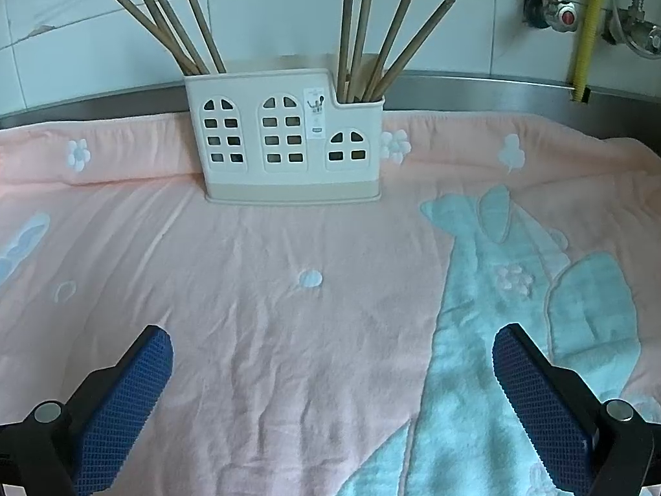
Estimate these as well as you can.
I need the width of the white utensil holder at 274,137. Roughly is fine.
about 19 cm
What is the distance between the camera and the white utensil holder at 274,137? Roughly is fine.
about 38 cm
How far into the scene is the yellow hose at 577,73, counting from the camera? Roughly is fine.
about 41 cm
